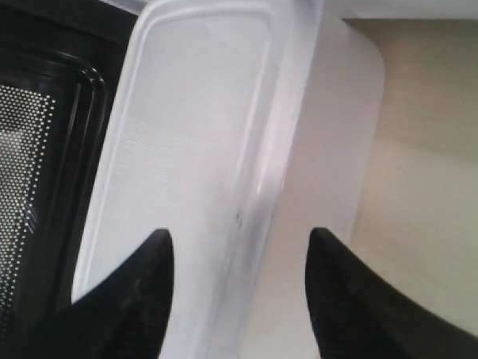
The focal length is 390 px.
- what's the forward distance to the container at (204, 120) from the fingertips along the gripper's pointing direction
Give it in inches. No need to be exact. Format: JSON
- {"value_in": 2}
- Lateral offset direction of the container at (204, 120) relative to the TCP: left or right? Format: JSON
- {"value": "left"}
